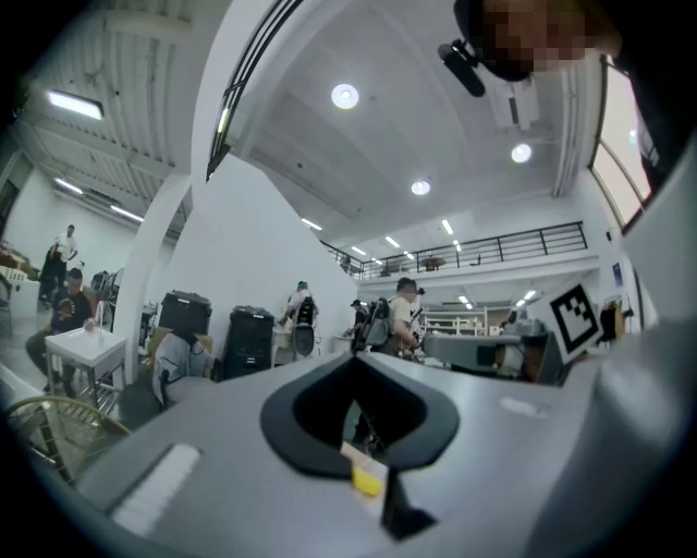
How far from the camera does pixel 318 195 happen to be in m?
6.261

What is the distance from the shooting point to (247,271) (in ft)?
8.098

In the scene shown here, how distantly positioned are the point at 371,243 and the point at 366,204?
273.1cm

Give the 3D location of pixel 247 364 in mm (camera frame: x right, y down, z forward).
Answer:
(-1258, 1165, 1681)

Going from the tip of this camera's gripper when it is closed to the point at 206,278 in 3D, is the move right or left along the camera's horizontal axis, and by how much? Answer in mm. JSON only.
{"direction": "left", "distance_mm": 2126}

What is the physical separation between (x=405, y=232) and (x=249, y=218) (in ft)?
22.719

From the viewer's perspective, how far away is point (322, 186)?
5878 mm

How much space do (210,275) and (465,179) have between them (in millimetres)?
7047

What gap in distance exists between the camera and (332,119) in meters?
3.507

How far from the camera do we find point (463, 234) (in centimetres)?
657.2

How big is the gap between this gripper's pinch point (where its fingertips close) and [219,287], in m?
2.818

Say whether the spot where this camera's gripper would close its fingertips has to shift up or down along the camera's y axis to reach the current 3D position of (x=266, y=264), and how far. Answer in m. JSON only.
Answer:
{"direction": "up", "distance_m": 0.175}

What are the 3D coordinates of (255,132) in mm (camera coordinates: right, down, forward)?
(-2590, -3847, 3335)

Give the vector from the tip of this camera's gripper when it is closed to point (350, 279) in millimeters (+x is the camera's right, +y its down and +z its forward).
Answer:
(23, 169, 4198)

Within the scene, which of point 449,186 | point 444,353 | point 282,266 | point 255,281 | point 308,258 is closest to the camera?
point 444,353

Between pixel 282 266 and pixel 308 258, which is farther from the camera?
pixel 308 258

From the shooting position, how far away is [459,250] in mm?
4880

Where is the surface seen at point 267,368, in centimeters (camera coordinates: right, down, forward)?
(-107.6, 129.3, 183.8)

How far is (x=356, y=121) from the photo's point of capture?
3.509 meters

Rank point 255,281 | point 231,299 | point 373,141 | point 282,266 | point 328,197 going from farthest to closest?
point 328,197, point 373,141, point 282,266, point 255,281, point 231,299

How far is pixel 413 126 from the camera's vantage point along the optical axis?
3.343 metres

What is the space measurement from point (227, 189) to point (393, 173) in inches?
189.48

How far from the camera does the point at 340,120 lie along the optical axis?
3.524 m

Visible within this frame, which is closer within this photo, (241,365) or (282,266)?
(241,365)

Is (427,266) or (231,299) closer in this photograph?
(231,299)

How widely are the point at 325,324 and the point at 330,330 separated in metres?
0.234

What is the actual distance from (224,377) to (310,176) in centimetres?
621.0
